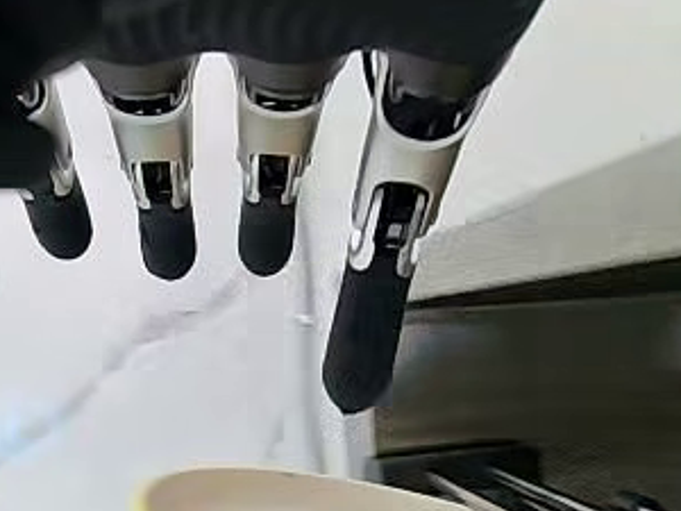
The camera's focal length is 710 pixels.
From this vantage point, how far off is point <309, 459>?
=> 54.3 cm
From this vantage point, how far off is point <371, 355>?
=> 13.6 cm
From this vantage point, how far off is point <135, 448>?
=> 51.3 cm
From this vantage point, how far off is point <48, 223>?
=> 15.3 cm
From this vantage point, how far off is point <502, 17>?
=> 8.6 cm
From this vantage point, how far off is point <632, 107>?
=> 22.0 cm
